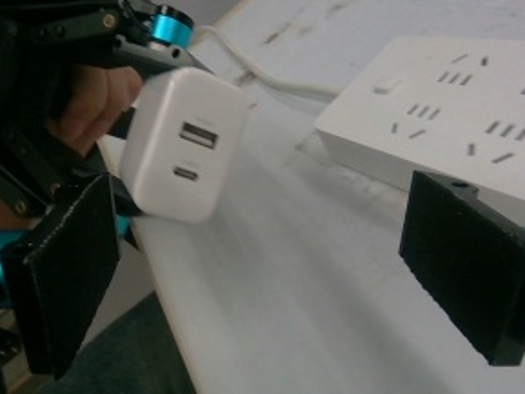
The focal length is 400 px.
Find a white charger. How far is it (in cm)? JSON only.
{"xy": [188, 126], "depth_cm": 15.2}
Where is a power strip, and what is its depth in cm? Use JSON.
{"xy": [484, 111], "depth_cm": 18.4}
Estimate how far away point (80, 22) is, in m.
0.161
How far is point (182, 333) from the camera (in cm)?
24.4
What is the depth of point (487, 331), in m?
0.082
